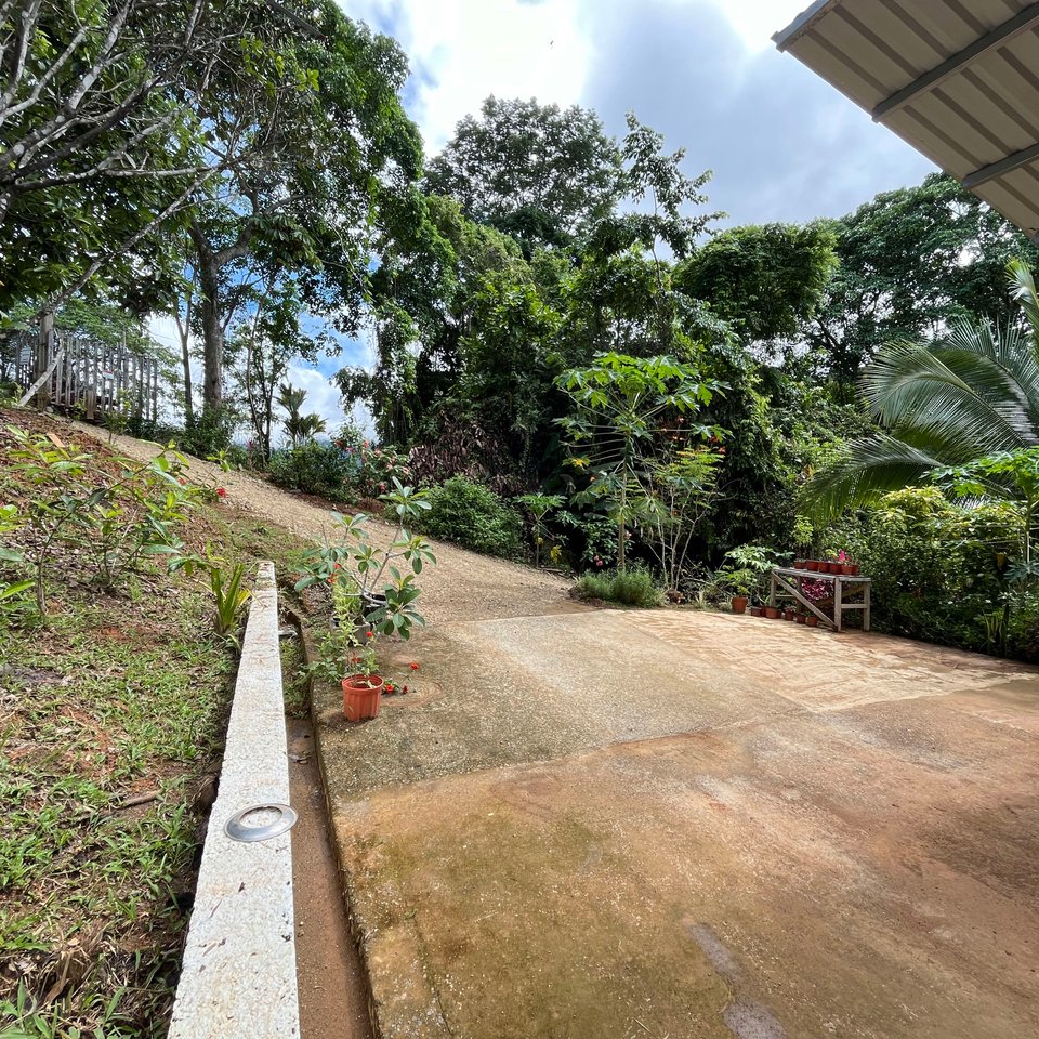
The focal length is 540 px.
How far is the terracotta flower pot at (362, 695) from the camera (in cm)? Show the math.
Edges: (361, 674), (361, 722)
True span ≈ 20.6 cm
Apparent span = 722 - 674 = 48 px
Distance = focal length * true span / apparent span = 540 * 20.6 / 48 = 231.8 cm
